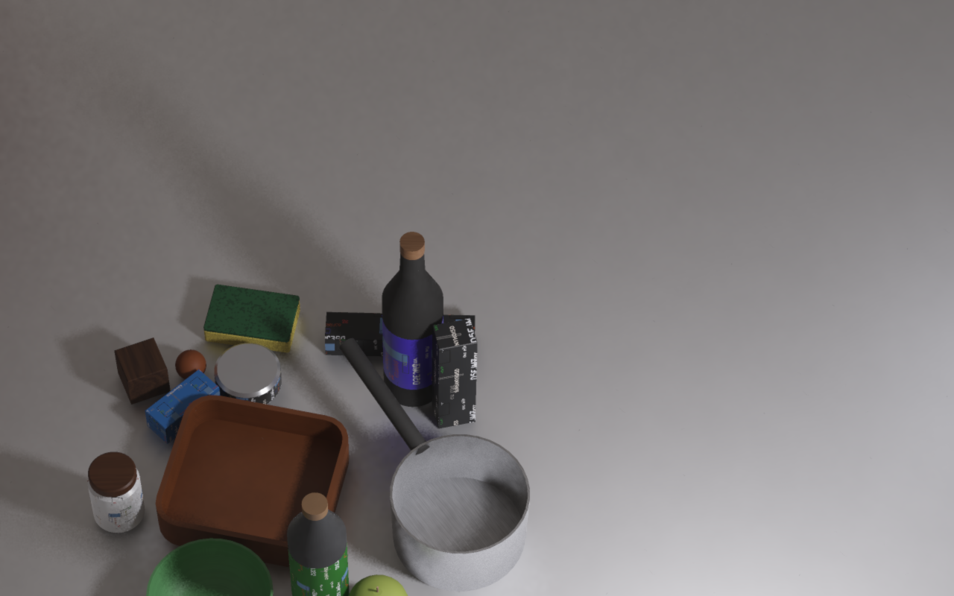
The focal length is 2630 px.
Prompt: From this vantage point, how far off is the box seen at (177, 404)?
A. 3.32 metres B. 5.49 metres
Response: A

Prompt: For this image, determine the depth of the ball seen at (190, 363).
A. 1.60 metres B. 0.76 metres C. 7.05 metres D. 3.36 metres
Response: D

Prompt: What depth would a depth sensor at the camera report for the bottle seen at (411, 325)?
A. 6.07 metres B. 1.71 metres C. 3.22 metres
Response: C

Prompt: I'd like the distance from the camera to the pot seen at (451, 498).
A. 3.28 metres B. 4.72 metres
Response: A

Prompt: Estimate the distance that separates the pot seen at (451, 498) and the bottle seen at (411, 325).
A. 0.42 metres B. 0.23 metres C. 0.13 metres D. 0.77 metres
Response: B

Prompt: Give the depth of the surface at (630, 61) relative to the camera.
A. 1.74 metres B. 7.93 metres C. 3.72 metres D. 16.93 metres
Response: C

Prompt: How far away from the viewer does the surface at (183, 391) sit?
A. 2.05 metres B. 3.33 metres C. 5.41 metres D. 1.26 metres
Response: B

